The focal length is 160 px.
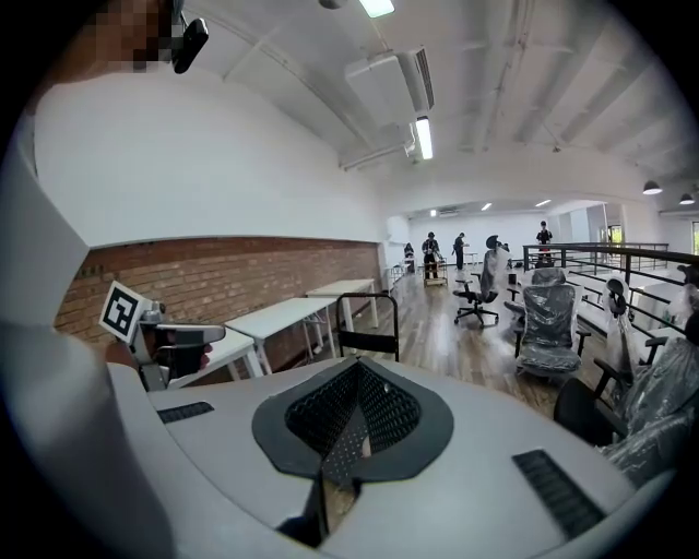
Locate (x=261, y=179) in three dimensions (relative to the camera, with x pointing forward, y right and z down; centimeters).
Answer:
(129.5, -90.9, -93.8)

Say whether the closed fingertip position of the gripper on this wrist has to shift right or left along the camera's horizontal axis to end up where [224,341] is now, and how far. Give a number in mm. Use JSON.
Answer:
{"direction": "left", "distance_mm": 751}

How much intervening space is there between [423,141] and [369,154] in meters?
0.900

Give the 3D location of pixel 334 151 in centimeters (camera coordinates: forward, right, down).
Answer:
(243.4, -39.4, -221.5)

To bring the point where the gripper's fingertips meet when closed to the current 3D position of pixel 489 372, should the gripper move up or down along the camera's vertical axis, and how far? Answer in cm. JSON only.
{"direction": "down", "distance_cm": 78.3}

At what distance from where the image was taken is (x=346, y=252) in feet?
9.555

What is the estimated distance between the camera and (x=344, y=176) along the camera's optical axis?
2697 millimetres

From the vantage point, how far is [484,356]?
1.320m

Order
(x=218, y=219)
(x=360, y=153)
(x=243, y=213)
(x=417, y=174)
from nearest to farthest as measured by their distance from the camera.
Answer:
(x=218, y=219)
(x=243, y=213)
(x=360, y=153)
(x=417, y=174)

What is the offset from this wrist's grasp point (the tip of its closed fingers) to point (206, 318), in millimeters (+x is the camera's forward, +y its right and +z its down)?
(865, -1131, 250)

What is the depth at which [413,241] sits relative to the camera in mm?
6004

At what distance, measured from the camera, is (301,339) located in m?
1.843

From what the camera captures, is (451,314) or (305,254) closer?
(305,254)

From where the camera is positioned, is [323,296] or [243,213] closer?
[243,213]

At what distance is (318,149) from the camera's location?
2.050 metres

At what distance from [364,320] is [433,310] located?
4.080 ft

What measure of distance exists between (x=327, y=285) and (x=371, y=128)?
277.0 centimetres

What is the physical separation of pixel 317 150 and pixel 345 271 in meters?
1.988

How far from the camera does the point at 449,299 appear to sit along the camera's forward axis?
124.61 inches

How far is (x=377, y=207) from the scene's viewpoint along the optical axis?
4.148 m

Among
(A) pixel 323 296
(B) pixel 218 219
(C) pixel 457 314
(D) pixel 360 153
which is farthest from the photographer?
(D) pixel 360 153

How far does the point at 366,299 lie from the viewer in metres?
3.551

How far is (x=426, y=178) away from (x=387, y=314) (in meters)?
3.381

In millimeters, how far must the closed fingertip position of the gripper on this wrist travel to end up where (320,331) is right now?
2195

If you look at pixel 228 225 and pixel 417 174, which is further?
pixel 417 174

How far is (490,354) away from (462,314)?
901 mm

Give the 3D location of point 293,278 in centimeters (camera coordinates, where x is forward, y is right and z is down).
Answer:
(180.4, -73.1, 0.8)
